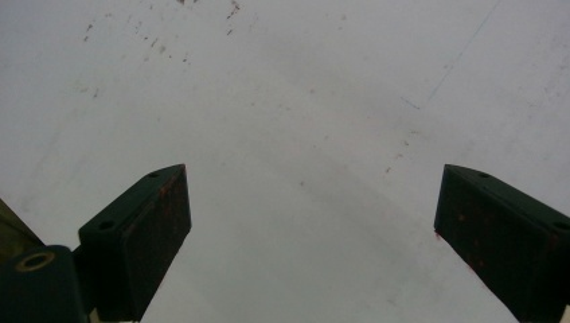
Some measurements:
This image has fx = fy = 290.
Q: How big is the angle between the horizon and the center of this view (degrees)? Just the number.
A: 77
